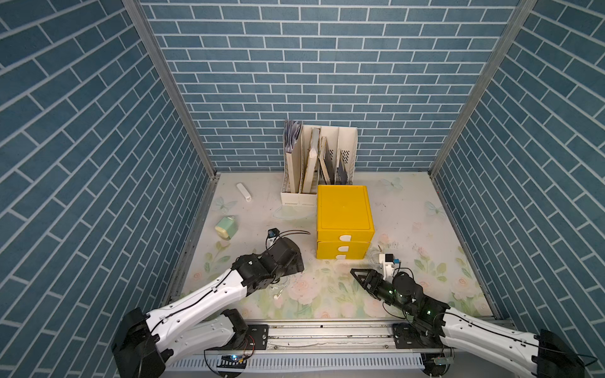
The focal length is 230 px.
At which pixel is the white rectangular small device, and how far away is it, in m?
(247, 197), 1.095 m
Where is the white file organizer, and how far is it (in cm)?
(314, 156), 94.1 cm
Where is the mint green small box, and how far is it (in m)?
(226, 226), 0.937 m
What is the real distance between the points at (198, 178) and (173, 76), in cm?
45.7
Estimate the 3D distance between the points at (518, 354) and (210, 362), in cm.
80.2
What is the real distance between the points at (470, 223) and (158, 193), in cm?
124.6
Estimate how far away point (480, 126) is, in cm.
93.7
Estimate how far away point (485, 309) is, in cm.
81.7
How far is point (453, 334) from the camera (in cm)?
58.4
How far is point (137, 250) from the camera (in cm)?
73.7
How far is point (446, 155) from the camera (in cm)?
116.4
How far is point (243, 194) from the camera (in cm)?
109.7
